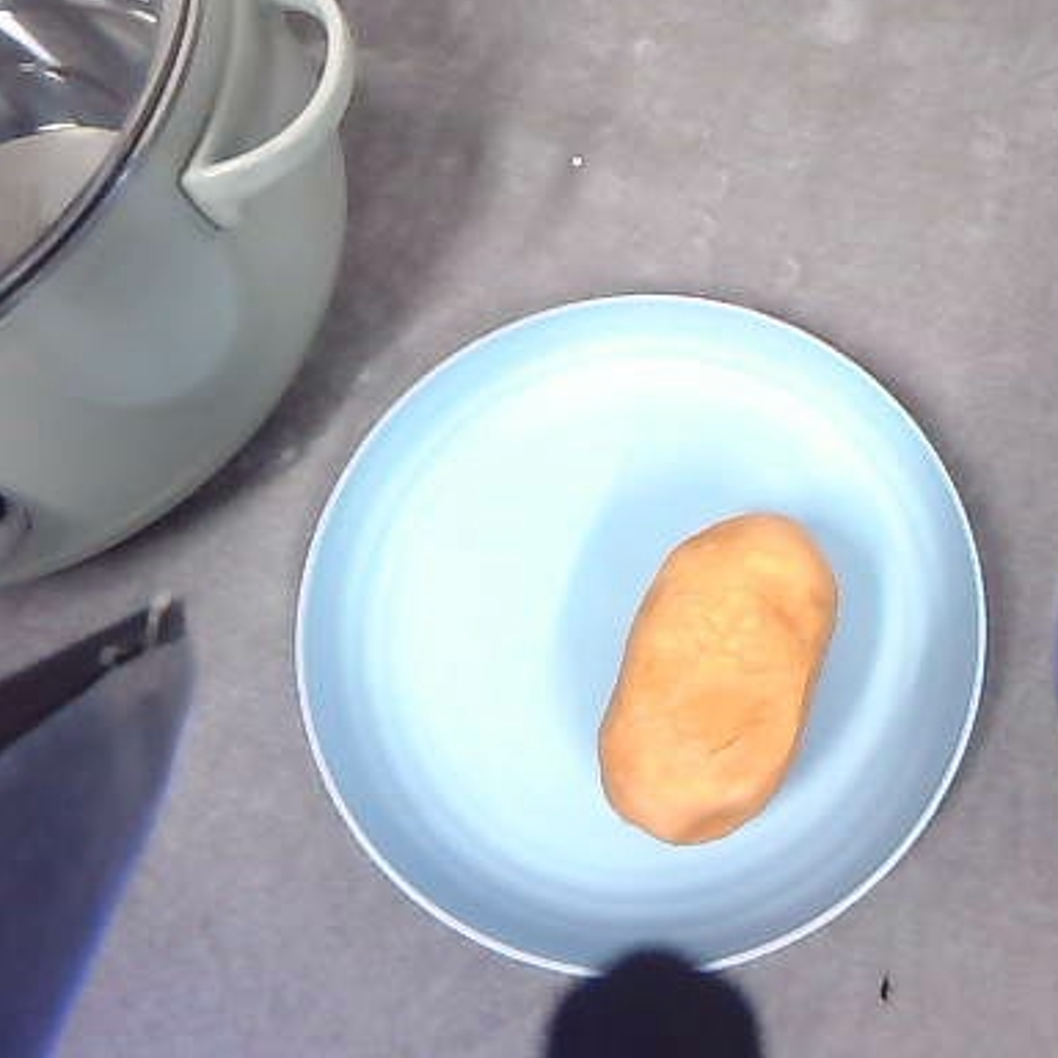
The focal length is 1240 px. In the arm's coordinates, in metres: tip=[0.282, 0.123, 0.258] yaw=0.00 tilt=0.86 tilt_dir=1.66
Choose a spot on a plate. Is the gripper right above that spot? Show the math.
Plate: pixel (475, 560)
Where the gripper would land: (700, 887)
Error right in the image: about -0.069 m
Error up in the image: about 0.095 m
Image right, in the arm's axes = (cos(yaw), sin(yaw)) = (cos(0.00), sin(0.00)) = (1.000, 0.000)
Image up, in the arm's axes = (-sin(yaw), cos(yaw)) = (0.000, 1.000)
Move = error right * image right + error up * image up = -0.069 * (1.000, 0.000) + 0.095 * (0.000, 1.000) = (-0.069, 0.095) m
Goal = tip + move = (0.282, 0.123) + (-0.069, 0.095) = (0.213, 0.218) m
Distance to move = sqrt((-0.069)^2 + 0.095^2) = 0.117 m
Lined up (within 0.02 m)? 0.117 >= 0.02, so no
